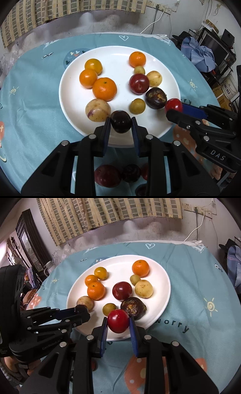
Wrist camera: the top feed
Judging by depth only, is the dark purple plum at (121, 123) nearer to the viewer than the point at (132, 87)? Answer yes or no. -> yes
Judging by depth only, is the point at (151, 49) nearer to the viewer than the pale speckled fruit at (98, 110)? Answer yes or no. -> no
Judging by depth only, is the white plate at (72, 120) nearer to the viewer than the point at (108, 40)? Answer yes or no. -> yes
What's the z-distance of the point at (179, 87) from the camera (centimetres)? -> about 22.0cm
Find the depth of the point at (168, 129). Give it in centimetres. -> about 12.9cm
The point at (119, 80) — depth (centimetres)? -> about 21.0cm
